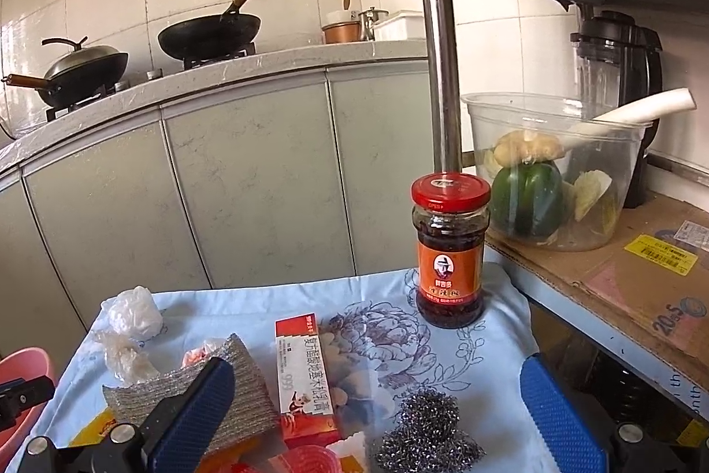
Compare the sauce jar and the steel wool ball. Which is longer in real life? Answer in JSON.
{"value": "sauce jar"}
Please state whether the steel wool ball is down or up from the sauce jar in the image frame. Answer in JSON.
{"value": "down"}
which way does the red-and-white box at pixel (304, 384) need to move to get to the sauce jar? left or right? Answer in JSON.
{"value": "right"}
